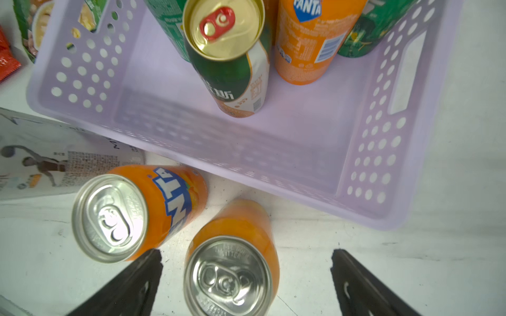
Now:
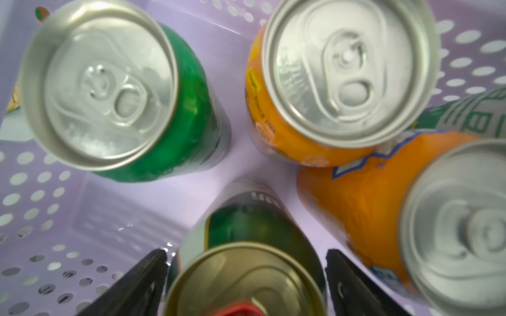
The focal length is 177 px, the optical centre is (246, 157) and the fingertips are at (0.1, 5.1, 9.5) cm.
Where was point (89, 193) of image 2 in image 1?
[125, 95]
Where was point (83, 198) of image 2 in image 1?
[121, 98]
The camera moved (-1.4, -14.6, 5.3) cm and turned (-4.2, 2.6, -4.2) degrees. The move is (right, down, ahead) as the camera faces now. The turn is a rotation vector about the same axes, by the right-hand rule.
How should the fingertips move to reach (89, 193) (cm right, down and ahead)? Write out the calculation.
Match in image 1: (125, 95)
Lens distortion: small
Without the rotation = (125, 95) rotated by (4.2, -2.6, 4.2) degrees = (114, 68)
Parallax in y = 68 - 193 = -125 px
Pixels from centre = 68 - 157 = -89 px
Depth = (focal length × move down - pixels from centre × move ahead) / parallax = (177 × (-14.6) - (-89) × 5.3) / (-125) = (-2584.2 - (-471.7)) / (-125) = -2112.5 / (-125) = 16.9 cm
Right of the camera ≈ -15.0 cm
Down from the camera ≈ 3.2 cm
Offset = (right, down, depth) - fingertips = (-15.0, 3.2, 16.9) - (0.1, 5.1, 9.5) = (-15.1, -1.9, 7.4) cm
Between the fingers? no
